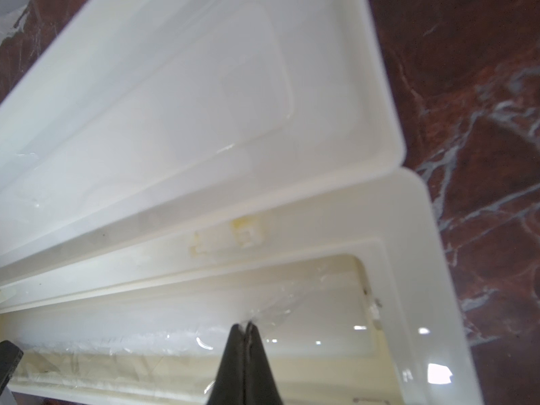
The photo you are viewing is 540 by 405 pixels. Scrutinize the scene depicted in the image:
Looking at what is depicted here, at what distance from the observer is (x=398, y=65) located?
0.408ft

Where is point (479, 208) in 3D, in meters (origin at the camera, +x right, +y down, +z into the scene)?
(0.104, 0.003, 0.128)

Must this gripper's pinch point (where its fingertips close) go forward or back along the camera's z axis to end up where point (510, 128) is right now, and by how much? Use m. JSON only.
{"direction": "forward", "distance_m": 0.025}

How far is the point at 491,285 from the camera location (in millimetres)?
134

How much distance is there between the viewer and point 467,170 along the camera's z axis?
4.98 inches

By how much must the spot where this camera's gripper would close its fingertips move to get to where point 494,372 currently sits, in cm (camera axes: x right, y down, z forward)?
(13.4, 3.7, 4.8)

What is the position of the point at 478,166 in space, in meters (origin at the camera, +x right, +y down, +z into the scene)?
(0.101, -0.016, 0.125)

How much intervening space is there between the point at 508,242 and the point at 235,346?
0.14 m

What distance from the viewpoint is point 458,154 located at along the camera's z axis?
126 mm

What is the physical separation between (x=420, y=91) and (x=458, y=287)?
0.10m

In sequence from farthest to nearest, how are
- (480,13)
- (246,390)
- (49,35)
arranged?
(49,35), (480,13), (246,390)

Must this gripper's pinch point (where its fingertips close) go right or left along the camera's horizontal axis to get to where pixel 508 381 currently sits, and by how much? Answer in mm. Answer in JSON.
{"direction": "right", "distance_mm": 140}

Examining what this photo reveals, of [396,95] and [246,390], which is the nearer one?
[246,390]

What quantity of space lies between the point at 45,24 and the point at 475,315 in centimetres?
37.6

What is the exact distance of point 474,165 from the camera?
125 mm

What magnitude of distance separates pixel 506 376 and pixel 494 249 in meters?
0.07

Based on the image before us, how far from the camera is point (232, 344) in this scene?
7.9 centimetres

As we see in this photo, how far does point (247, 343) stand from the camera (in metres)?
0.08

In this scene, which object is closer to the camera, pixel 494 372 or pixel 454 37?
pixel 454 37

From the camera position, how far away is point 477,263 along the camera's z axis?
134 millimetres

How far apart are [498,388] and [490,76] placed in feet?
0.51

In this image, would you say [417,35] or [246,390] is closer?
[246,390]

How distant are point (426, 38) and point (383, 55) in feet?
0.06

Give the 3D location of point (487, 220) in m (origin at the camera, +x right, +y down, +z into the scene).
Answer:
(0.108, 0.008, 0.129)

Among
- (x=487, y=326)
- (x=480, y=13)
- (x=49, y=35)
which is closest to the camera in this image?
(x=480, y=13)

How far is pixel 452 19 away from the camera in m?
0.12

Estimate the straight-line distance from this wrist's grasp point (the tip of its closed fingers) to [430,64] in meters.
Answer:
0.15
